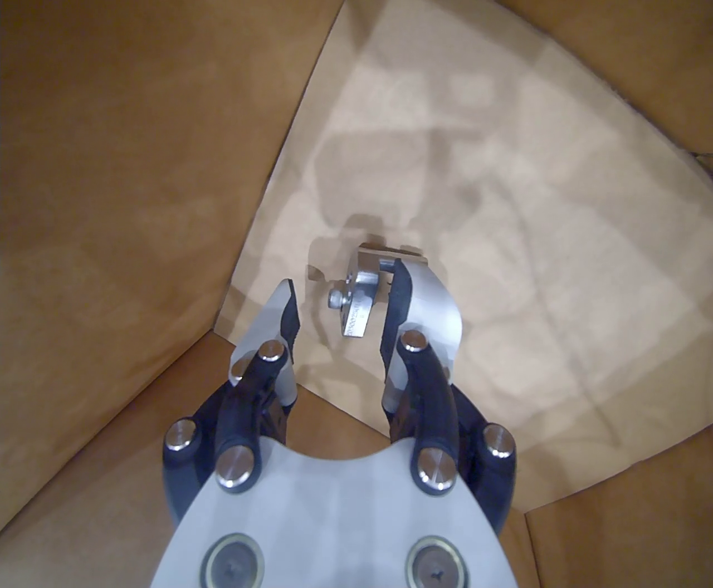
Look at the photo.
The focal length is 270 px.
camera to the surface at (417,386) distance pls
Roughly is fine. 7 centimeters
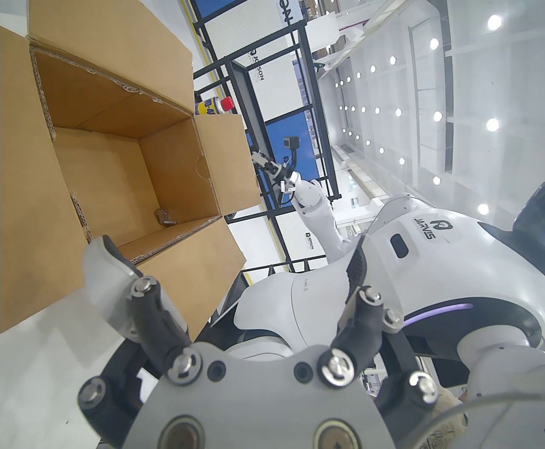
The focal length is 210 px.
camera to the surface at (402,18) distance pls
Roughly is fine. 340 centimeters
